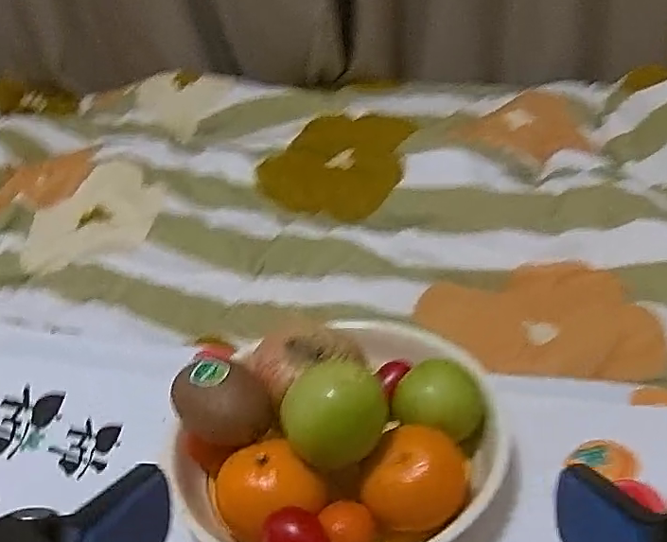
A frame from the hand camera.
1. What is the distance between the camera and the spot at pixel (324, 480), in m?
0.364 m
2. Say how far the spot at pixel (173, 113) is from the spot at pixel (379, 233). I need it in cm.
65.4 cm
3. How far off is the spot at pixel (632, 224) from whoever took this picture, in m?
0.838 m
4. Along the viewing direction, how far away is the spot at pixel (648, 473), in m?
0.382 m
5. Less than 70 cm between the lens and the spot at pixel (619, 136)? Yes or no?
no
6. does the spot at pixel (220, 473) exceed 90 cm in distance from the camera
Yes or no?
no
